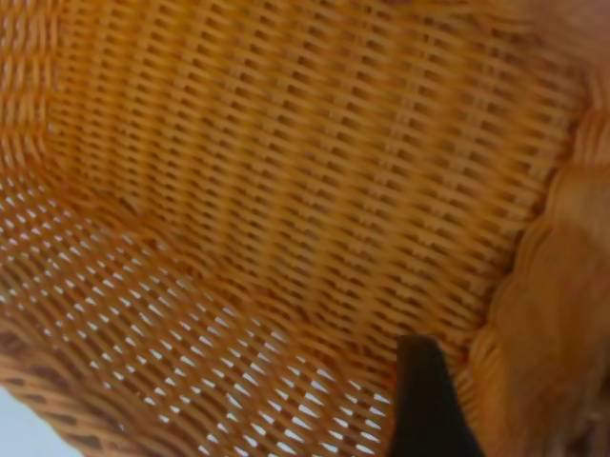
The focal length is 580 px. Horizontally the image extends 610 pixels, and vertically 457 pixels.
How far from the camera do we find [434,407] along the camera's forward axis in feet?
0.31

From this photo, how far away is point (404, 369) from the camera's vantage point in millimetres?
110

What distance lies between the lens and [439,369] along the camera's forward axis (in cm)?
10.8
